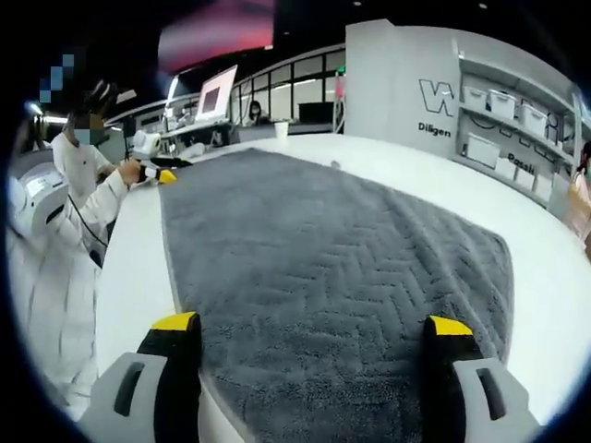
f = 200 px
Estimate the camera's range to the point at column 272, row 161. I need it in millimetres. approximately 458 millimetres
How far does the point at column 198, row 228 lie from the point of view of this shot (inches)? approximately 8 inches
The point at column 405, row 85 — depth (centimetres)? approximately 183 centimetres
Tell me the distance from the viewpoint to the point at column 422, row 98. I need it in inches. approximately 70 inches
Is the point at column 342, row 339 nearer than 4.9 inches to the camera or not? yes
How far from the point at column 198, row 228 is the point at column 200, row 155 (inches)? approximately 24 inches
